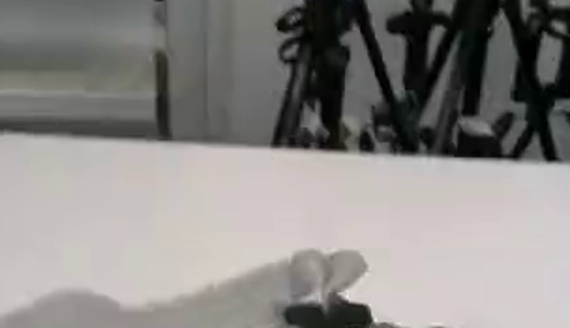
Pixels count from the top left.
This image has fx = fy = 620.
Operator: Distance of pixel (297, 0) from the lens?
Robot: about 55.9 in
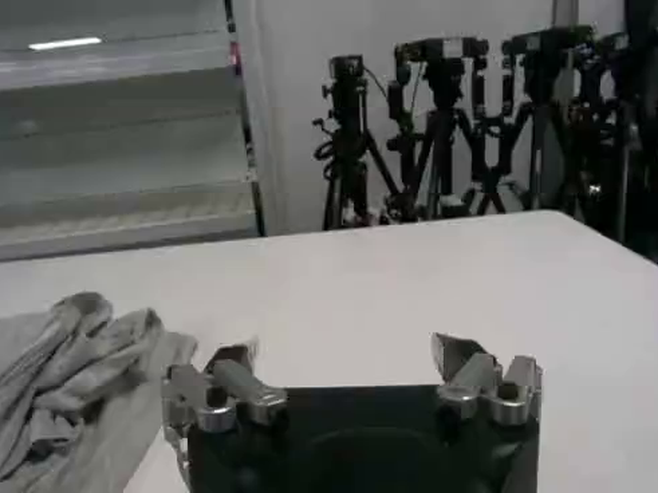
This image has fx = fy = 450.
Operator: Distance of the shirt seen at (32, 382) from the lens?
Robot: about 13.5 in
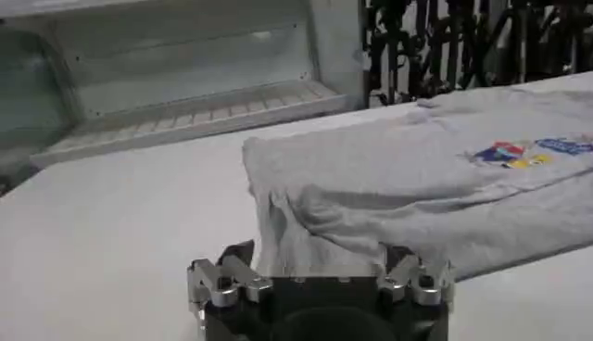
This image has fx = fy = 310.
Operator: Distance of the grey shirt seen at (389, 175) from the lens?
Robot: about 13.8 in
